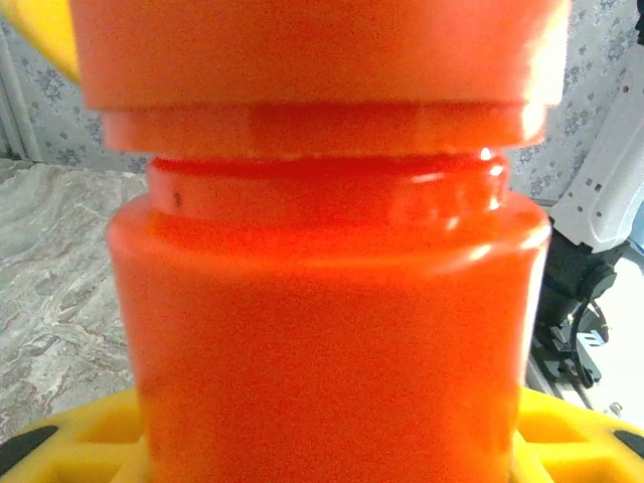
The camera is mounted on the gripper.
**In three-dimensional space, how far apart are the smooth orange-red bottle at pixel (322, 332) and the spot at pixel (103, 367)? In meters, please. Format: JSON**
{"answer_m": 0.393}

**Tell me how far into the scene the spot at pixel (103, 367) sits, measured from the camera. In meters, please. Format: JSON**
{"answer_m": 0.363}

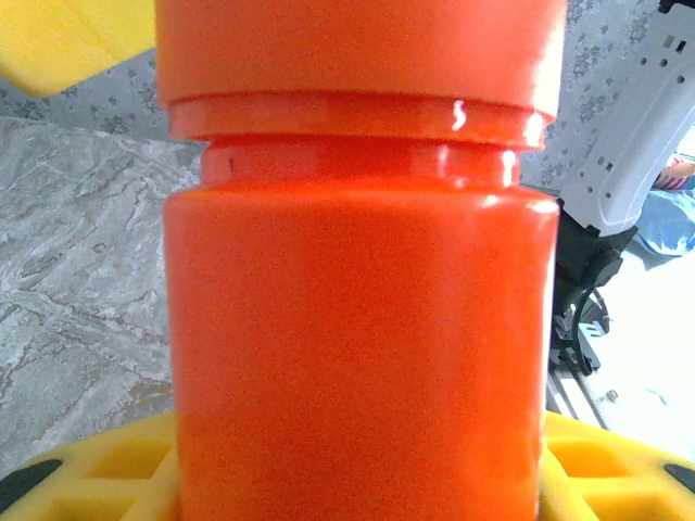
**In three-dimensional space, how far apart are the spot at pixel (553, 164) and the bottle at pixel (358, 358)? In meters, please. Format: JSON**
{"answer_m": 0.840}

**Tell me how far into the scene the bottle at pixel (358, 358) sits, measured from the camera. In meters, please. Format: JSON**
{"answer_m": 0.049}

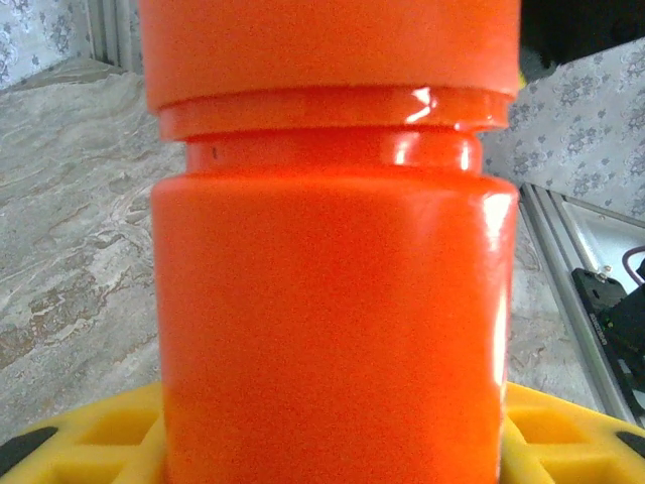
**In three-dimensional space, how far apart are the spot at pixel (547, 80) and the bottle at pixel (332, 303)? In meters, please. Format: JSON**
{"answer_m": 0.676}

**Tell me how far into the scene the bottle at pixel (332, 303) sits, measured from the camera. In meters, please. Format: JSON**
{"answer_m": 0.047}

